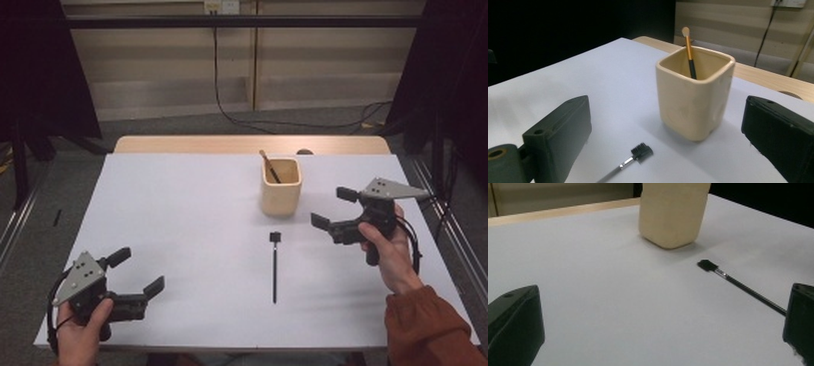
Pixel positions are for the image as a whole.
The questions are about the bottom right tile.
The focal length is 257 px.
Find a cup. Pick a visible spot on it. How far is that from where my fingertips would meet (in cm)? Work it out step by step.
Where the fingertips would meet: pixel (659, 294), depth ~ 11.4 cm
Cup: pixel (674, 207), depth ~ 36.0 cm
Forward = object depth - fingertip depth = 36.0 - 11.4 = 24.6 cm
Right of the fingertips ~ 4.1 cm
Down from the fingertips ~ -10.7 cm
Straight-line distance = sqrt(forward**2 + right**2 + down**2) = sqrt(24.6**2 + 4.1**2 + (-10.7)**2) = 27.1 cm
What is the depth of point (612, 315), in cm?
26.4
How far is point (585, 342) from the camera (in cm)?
23.0
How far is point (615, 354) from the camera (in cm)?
22.2
